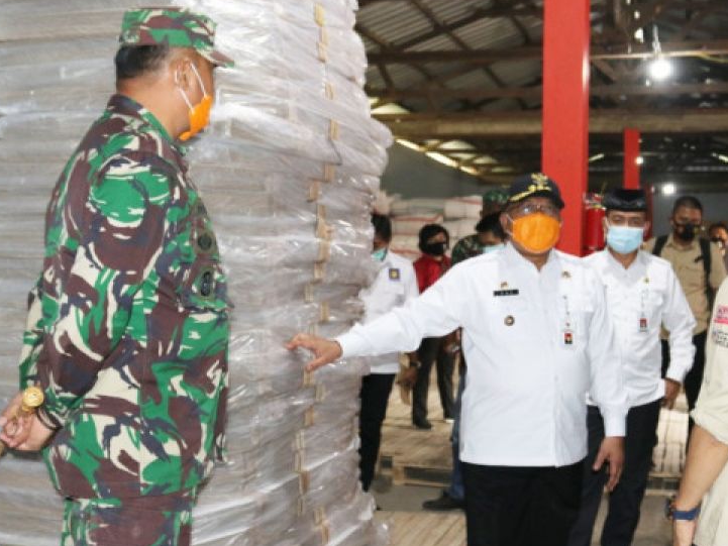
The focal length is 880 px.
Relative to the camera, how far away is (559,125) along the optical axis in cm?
630

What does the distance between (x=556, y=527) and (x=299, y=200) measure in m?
1.46

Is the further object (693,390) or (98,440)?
(693,390)

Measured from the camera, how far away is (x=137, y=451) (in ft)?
6.94

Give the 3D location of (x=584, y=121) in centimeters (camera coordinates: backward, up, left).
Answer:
(-631, 109, -159)

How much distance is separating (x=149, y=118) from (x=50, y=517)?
1.42 meters

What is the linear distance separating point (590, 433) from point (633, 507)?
1.47ft

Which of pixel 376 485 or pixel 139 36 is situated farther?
pixel 376 485

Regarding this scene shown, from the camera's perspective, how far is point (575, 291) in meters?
3.12

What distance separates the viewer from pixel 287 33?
3109mm

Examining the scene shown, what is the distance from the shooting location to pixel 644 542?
5.09m

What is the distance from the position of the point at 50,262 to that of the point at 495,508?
169cm

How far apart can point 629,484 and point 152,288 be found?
3017 millimetres

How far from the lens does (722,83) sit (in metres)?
15.7

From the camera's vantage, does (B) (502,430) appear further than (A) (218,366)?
Yes

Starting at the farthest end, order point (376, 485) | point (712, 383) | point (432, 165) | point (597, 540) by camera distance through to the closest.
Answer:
point (432, 165) → point (376, 485) → point (597, 540) → point (712, 383)

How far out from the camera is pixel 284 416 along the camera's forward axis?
3123mm

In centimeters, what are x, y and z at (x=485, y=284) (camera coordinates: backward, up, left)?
(-306, -4, -42)

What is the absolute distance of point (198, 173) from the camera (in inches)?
108

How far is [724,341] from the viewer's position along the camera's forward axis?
2.04m

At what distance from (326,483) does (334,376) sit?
16.5 inches

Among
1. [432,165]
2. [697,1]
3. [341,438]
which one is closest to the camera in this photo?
[341,438]

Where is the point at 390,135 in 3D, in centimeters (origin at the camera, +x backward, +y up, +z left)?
(-421, 66, -13)
